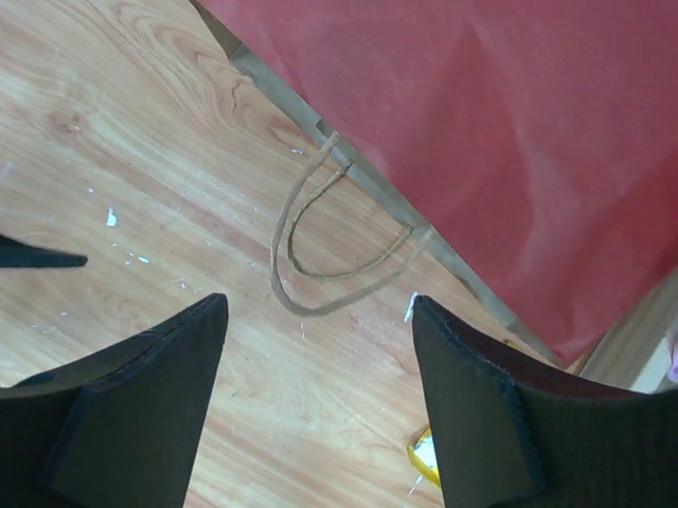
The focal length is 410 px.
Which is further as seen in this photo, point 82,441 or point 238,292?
point 238,292

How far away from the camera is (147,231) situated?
1.090ft

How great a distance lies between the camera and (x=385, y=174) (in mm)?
207

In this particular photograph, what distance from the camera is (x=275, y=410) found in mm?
338

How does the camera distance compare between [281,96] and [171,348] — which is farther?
[281,96]

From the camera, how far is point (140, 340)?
0.325 ft

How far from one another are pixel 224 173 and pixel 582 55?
25.1 cm

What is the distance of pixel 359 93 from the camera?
207 mm

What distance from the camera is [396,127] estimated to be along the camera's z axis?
0.206 m

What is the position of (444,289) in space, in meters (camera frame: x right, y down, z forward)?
(0.089, 0.031, 0.338)

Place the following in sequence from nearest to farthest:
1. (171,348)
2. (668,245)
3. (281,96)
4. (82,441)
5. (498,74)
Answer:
(82,441) < (171,348) < (498,74) < (668,245) < (281,96)

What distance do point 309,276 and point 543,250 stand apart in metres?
0.173

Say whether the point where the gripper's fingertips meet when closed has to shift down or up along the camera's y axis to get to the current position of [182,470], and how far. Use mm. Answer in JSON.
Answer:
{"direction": "down", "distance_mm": 38}

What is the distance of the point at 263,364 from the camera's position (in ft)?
1.105

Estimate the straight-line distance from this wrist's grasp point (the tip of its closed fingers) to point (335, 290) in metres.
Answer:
0.188

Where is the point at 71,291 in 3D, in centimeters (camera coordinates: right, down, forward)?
(-21.5, 3.3, 33.2)

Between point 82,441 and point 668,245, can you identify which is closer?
point 82,441

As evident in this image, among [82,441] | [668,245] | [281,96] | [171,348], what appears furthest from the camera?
[281,96]

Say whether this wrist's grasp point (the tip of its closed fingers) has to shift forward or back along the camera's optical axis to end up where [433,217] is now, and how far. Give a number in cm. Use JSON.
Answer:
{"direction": "forward", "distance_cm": 6.4}

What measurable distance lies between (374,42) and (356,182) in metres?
0.137

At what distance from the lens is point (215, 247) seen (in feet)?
1.094

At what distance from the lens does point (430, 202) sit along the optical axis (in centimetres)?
21.1

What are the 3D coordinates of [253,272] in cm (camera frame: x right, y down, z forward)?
(-6.7, 1.7, 33.5)

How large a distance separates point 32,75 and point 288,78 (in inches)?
9.95

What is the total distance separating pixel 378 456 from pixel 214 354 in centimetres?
25.9

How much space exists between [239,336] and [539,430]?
0.301m

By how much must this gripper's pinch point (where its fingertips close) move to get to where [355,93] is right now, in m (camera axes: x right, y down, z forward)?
(0.016, -0.099, 0.058)
